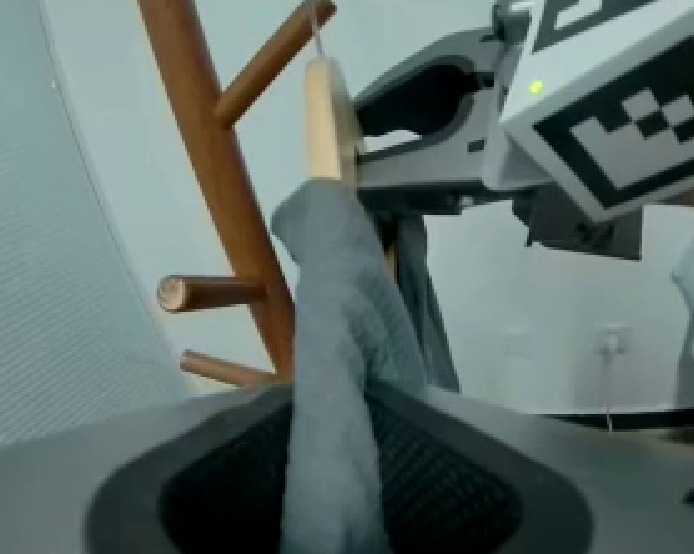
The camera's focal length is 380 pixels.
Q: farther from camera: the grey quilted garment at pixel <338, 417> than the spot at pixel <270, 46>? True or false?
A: false
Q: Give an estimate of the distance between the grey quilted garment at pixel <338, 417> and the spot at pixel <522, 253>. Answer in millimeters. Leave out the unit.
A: 745
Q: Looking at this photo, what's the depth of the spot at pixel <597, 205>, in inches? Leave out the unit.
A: 4.1
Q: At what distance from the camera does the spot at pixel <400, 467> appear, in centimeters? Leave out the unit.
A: 9.1
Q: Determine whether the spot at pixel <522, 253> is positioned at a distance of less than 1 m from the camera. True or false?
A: true
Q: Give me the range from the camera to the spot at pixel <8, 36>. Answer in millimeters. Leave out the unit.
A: 557
